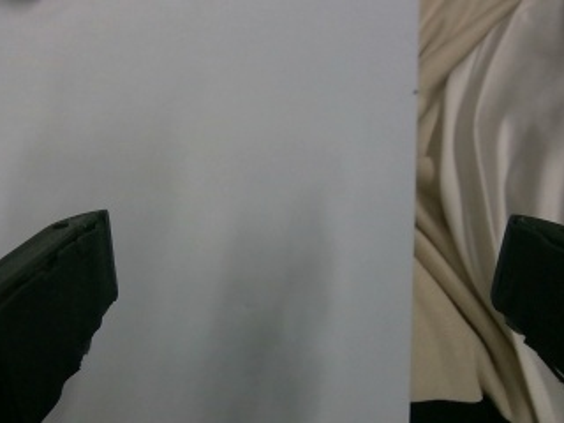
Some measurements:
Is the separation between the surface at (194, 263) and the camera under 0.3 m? Yep.
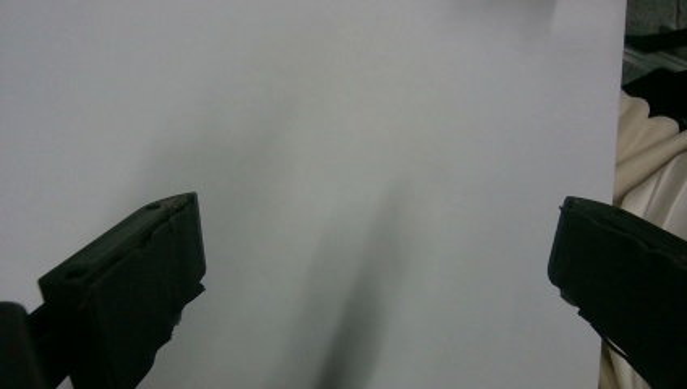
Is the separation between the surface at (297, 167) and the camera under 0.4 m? Yep.
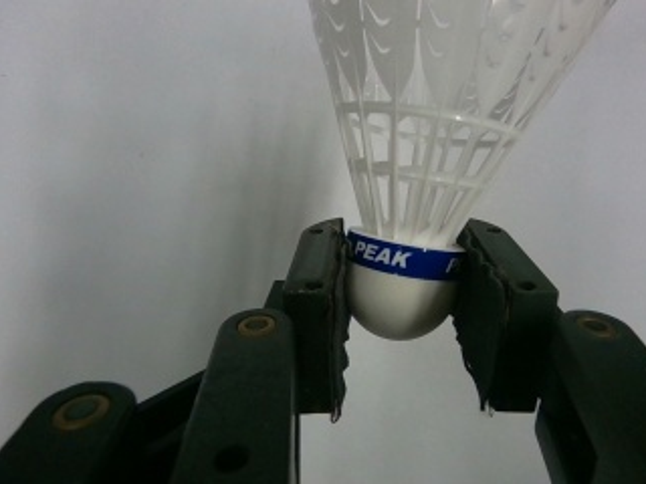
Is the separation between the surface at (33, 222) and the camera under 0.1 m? Nope.
